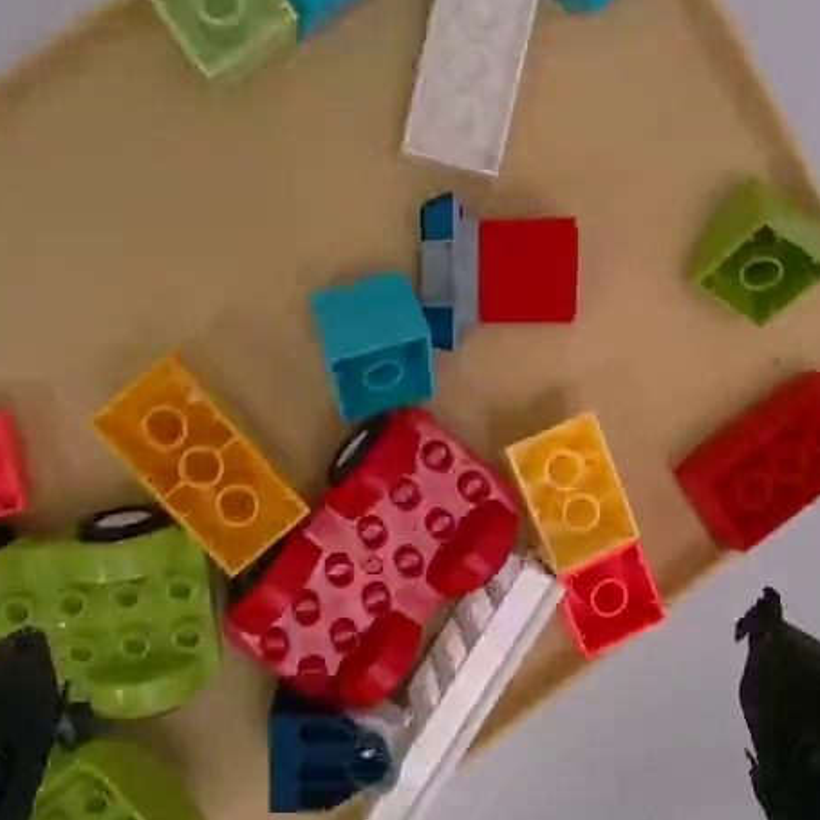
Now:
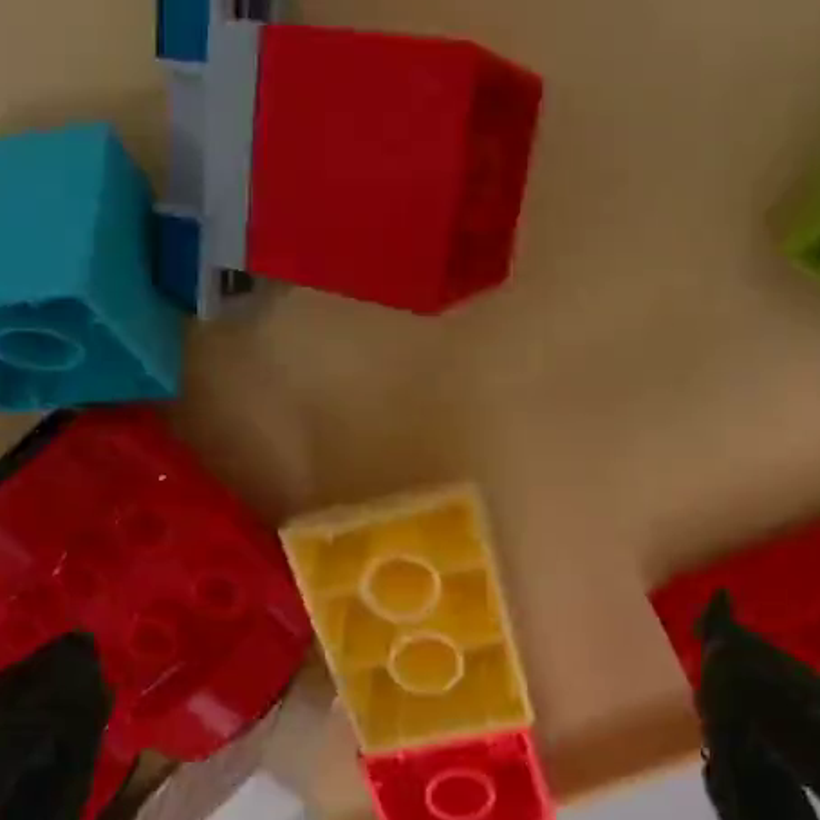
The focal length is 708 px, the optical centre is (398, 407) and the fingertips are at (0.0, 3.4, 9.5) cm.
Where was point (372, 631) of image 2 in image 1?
[552, 498]
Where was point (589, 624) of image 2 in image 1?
[645, 501]
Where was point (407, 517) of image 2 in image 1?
[562, 430]
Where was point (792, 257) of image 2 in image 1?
[698, 285]
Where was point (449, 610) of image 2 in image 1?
[588, 480]
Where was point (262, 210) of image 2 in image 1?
[485, 295]
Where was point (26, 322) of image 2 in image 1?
[391, 357]
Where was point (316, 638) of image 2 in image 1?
[528, 507]
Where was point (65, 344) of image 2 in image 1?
[397, 370]
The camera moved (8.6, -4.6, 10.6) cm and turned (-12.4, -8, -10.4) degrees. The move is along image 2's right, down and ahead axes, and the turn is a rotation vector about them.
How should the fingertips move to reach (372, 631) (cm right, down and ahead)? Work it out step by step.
In image 1: (552, 498)
Lens distortion: small
With the camera's turn undone = (552, 498) rotated by (12.4, 8, 10.4) degrees = (652, 382)
Shift in x = 652 − 372 = 280 px
Pixels from centre = 652 − 398 = 254 px
Depth = (focal length × move right − pixels from centre × move ahead) / shift = (708 × 8.6 − 254 × 10.6) / 280 = (6088.8 − 2692.4) / 280 = 3396.4 / 280 = 12.1 cm
Right of the camera = (x − centre x) × depth / focal length = (372 − 398) × 12.1 / 708 = -0.4 cm
Down from the camera = (y − centre y) × depth / focal length = (631 − 407) × 12.1 / 708 = 3.8 cm
Offset = (right, down, depth) − fingertips = (-0.4, 3.8, 12.1) − (0.0, 3.4, 9.5) = (-0.4, 0.4, 2.6) cm
Would the fingertips close on that exact spot? no
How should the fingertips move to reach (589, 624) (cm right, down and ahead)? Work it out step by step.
In image 1: (645, 501)
Lens distortion: small
With the camera's turn undone = (645, 501) rotated by (12.4, 8, 10.4) degrees = (750, 403)
Shift in y = 403 − 624 = -221 px
Pixels from centre = 403 − 407 = -4 px
Depth = (focal length × move down − pixels from centre × move ahead) / shift = (708 × (-4.6) − (-4) × 10.6) / (-221) = (-3256.8 − (-42.4)) / (-221) = -3214.4 / (-221) = 14.5 cm
Right of the camera = (x − centre x) × depth / focal length = (589 − 398) × 14.5 / 708 = 3.9 cm
Down from the camera = (y − centre y) × depth / focal length = (624 − 407) × 14.5 / 708 = 4.4 cm
Offset = (right, down, depth) − fingertips = (3.9, 4.4, 14.5) − (0.0, 3.4, 9.5) = (3.9, 1.0, 5.0) cm
Would the fingertips close on that exact spot? no
